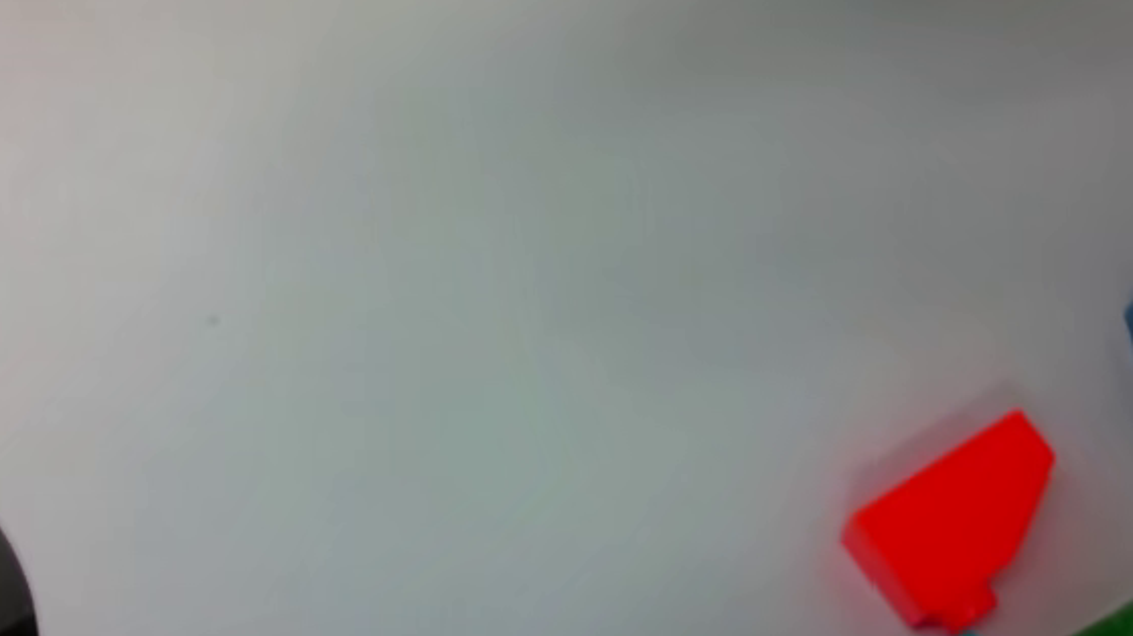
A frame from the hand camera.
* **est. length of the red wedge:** 3.0 cm
